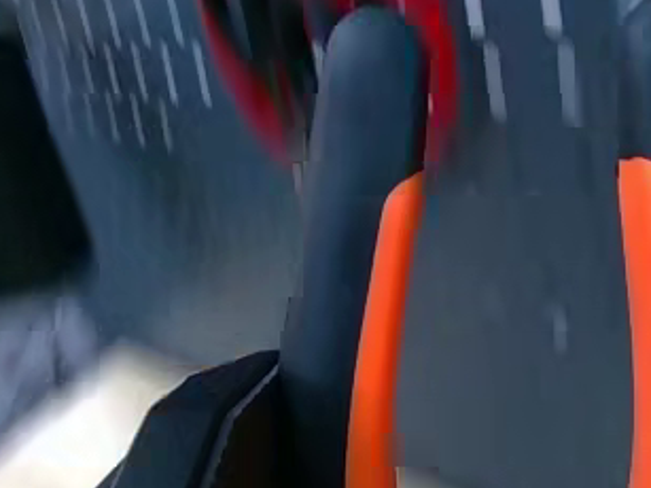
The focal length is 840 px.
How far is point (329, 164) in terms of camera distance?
0.096 meters

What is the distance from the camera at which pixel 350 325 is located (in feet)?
0.287

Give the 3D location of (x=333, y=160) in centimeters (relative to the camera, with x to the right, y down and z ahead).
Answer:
(0.1, -0.9, 9.6)

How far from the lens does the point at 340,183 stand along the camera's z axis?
0.094 meters

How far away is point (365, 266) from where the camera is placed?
0.296ft

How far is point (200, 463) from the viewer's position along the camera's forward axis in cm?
7.1

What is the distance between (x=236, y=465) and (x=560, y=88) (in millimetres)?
130

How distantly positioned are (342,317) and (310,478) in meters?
0.017

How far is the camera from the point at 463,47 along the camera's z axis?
0.190m

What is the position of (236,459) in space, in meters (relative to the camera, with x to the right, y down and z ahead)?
(-0.008, 0.019, 0.075)

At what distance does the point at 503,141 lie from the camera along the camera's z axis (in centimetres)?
19.7

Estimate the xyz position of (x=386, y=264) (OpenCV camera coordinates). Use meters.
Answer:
(0.007, 0.002, 0.091)

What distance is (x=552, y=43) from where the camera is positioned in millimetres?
174

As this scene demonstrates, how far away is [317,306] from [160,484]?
0.089ft

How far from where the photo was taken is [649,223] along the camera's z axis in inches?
3.40
